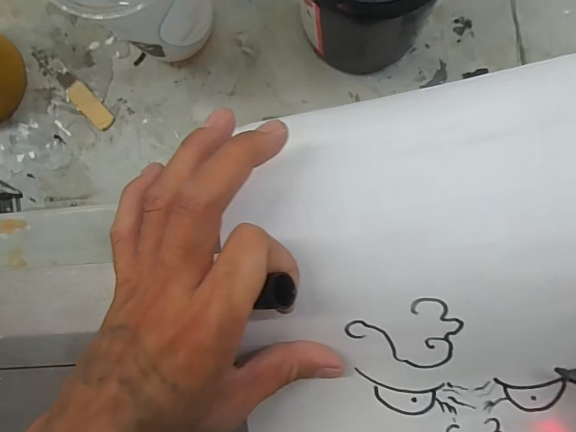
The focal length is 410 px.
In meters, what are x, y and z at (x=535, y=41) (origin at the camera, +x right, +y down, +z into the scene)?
(0.219, -0.152, 0.385)

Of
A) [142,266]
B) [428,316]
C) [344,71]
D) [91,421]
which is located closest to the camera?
[91,421]

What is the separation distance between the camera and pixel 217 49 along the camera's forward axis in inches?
16.21

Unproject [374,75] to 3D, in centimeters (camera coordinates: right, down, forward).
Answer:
(8.0, -13.0, 40.0)

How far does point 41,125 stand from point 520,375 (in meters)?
0.470

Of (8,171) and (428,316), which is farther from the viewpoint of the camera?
(8,171)

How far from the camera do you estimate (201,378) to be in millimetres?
160

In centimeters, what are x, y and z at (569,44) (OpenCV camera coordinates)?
(24.6, -14.8, 38.2)

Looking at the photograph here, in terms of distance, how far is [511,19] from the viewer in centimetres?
38.8

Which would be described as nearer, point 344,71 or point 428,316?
point 428,316

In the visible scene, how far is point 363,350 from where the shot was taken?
0.727ft

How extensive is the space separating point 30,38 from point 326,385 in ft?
1.467

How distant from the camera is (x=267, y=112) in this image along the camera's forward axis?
1.341 feet

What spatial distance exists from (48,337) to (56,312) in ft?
0.055

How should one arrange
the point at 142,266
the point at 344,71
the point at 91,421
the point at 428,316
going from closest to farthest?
the point at 91,421 < the point at 142,266 < the point at 428,316 < the point at 344,71

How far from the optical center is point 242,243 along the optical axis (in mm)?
172

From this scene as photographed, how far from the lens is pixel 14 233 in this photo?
0.233 meters

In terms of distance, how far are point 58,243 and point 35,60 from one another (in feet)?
0.947

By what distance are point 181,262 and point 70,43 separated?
1.213 ft

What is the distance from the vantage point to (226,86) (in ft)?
1.352

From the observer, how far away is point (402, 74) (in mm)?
398

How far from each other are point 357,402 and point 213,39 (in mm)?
352

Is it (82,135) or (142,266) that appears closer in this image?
(142,266)
